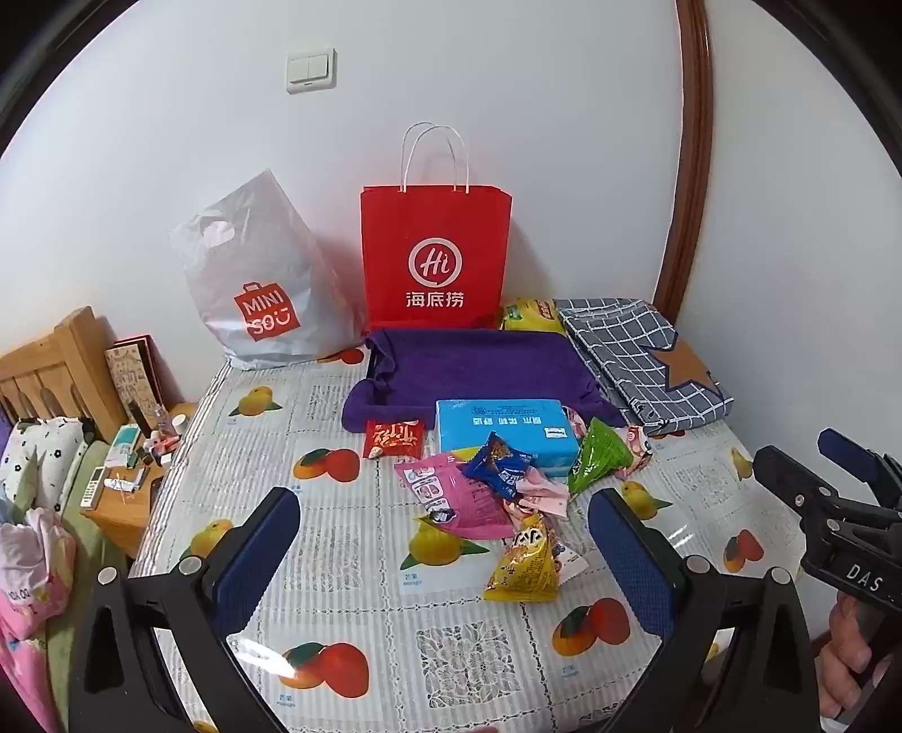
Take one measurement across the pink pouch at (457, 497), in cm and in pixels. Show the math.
Physical size ≈ 5.8 cm
Edges: (431, 520), (477, 481)
Size in the image = √((477 − 431)² + (520 − 481)²) = 60 px
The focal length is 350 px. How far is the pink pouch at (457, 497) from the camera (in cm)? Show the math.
Distance from the camera = focal length × physical size ÷ size in the image = 350 × 5.8 ÷ 60 = 33.8 cm
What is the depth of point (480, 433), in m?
0.366
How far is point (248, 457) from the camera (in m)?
0.390
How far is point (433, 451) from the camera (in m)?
0.419
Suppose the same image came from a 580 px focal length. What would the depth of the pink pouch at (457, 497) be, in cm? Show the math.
Distance from the camera = focal length × physical size ÷ size in the image = 580 × 5.8 ÷ 60 = 56.1 cm
